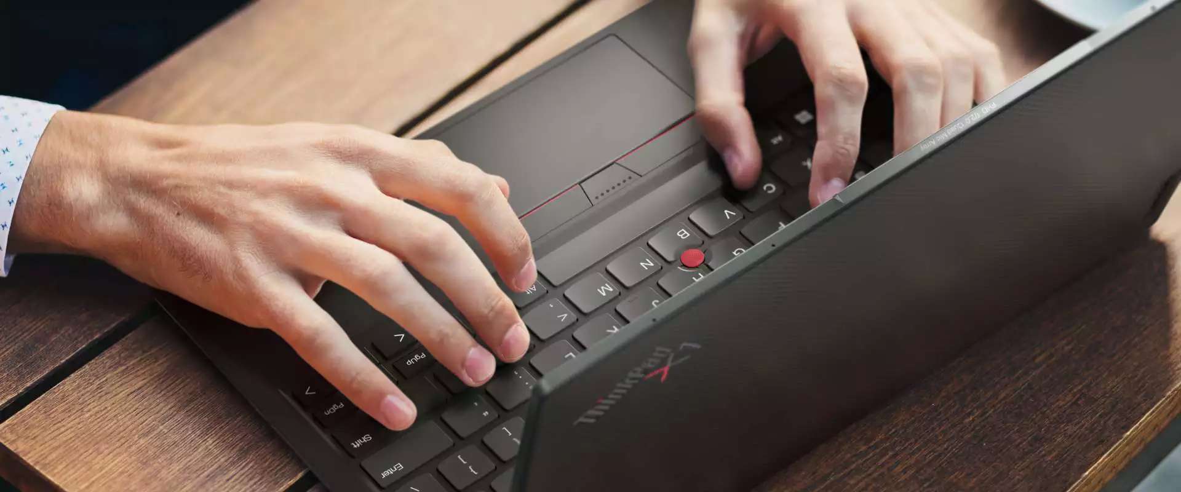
Query: The keyboard key at (406, 453) — how long is it?
Result: 1.3 inches.
Query: what's the real distance the thinkpad logo at (638, 376) to the touchpad at (568, 122)
Result: 9.9 inches.
